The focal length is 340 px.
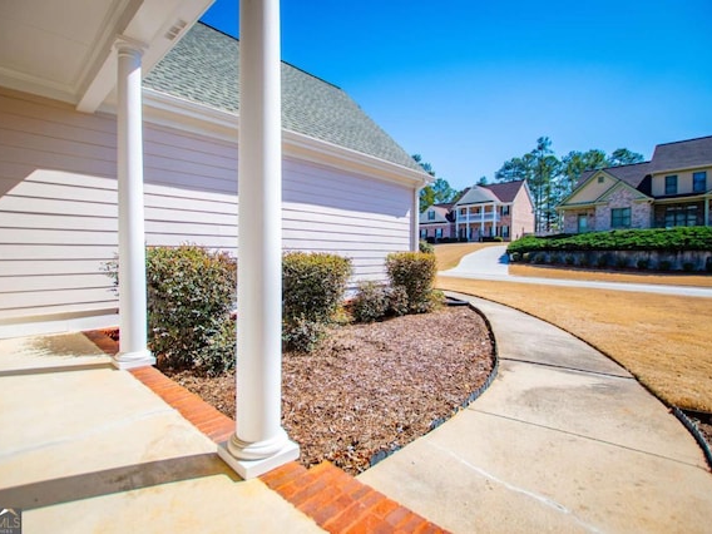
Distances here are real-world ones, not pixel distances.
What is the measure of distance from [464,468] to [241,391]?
1637 mm

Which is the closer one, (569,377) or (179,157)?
(569,377)

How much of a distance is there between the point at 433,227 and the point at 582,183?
22.2 m

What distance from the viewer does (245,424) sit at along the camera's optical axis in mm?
1882

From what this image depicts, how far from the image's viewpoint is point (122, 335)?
3.41 metres

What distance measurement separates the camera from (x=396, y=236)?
1004 cm

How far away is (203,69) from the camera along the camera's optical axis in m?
6.83

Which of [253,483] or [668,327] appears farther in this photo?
[668,327]

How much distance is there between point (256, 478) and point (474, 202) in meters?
47.1

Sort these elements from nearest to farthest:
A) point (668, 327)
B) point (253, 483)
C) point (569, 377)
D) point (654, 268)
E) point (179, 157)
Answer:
point (253, 483) → point (569, 377) → point (179, 157) → point (668, 327) → point (654, 268)

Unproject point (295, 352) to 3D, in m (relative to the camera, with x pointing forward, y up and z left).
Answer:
(4.72, -1.19, 0.85)

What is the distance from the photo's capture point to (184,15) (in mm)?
3067

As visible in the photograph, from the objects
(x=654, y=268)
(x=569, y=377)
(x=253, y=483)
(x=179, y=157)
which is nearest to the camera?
(x=253, y=483)

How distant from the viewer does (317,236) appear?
7.83 m

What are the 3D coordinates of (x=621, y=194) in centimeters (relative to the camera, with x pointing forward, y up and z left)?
(2775, 569, -2084)

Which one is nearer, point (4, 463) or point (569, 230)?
point (4, 463)

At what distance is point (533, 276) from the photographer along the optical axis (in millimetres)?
19040

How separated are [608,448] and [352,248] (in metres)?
6.59

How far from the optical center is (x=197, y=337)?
3.87m

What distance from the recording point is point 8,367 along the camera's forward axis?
10.9ft

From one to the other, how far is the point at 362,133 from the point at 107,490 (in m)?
9.68

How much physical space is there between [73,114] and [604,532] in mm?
7032

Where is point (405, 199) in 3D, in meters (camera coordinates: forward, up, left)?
(10.34, 2.02, -1.46)
